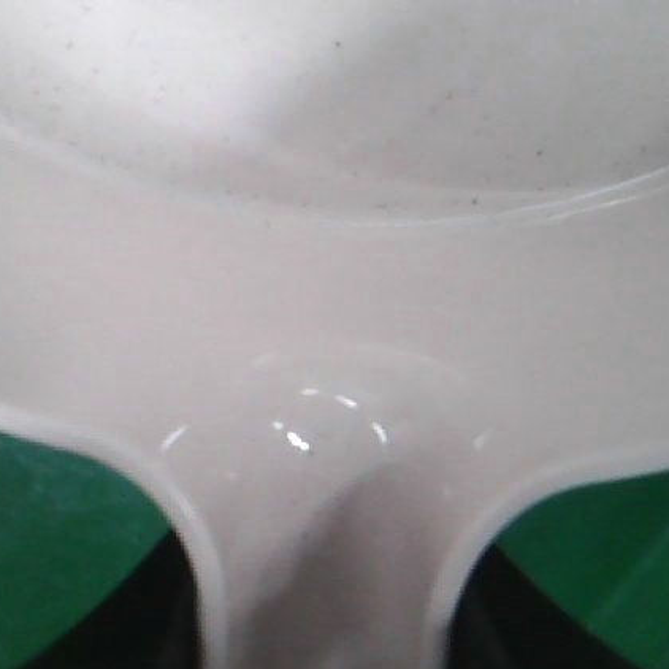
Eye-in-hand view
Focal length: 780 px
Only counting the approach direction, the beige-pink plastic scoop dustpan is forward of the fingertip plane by 1.9 centimetres.
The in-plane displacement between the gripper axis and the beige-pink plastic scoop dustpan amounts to 0.8 centimetres to the right and 3.7 centimetres up.
